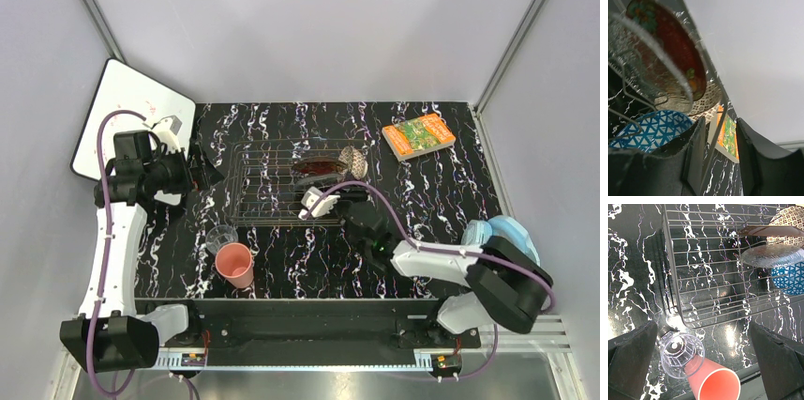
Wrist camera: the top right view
hand lateral shift for the blue bowl near (x=651, y=131): left 0.102 m
tool tip to the blue bowl near (x=651, y=131) along axis: 0.034 m
